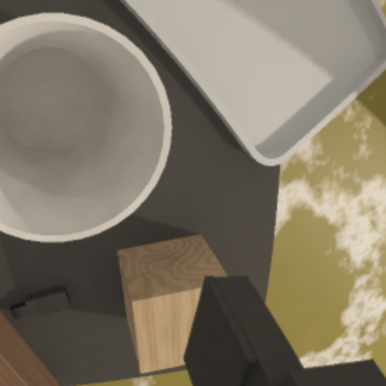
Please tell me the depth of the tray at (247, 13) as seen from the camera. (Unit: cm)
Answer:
Around 24.3cm.
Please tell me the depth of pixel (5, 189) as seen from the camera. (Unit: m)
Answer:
Pixel (5, 189) sits about 0.185m away.
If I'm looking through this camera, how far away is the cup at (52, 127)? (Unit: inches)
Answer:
9.1in.
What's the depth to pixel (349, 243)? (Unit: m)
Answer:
The depth is 0.335m.
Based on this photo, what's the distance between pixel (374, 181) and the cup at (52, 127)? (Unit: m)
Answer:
Somewhere around 0.231m.
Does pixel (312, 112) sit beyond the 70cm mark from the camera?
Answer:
Nope
